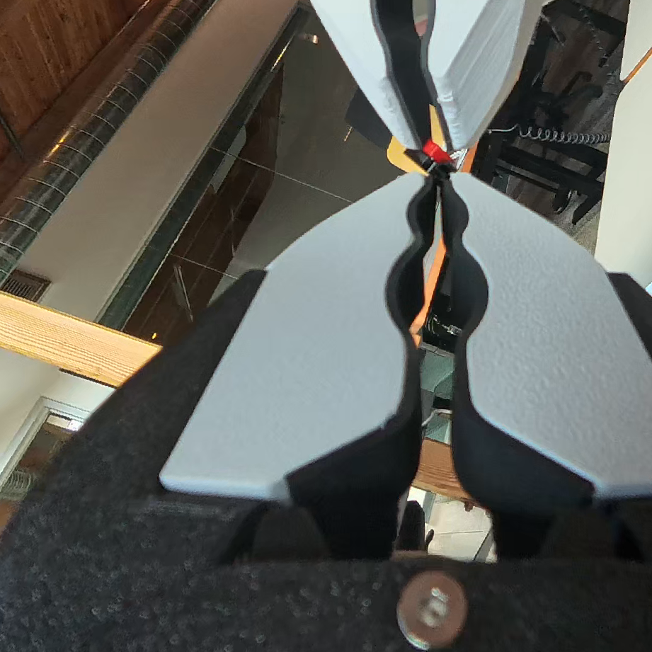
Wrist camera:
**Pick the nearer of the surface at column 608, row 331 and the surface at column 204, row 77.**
The surface at column 608, row 331 is closer to the camera.

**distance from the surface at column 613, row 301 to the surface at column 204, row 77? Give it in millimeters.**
I'd say 5169 millimetres.

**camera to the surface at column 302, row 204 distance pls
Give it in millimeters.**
Depth: 4507 millimetres.

